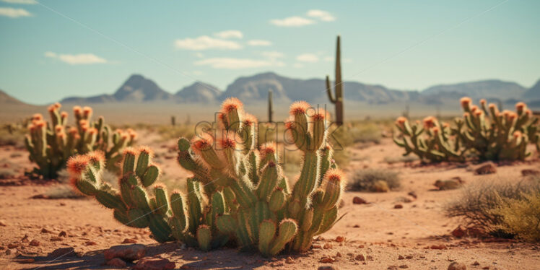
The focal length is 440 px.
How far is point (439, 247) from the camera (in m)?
5.801
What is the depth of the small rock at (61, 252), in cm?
517.6
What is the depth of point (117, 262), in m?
4.605
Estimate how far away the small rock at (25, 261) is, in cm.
481.2
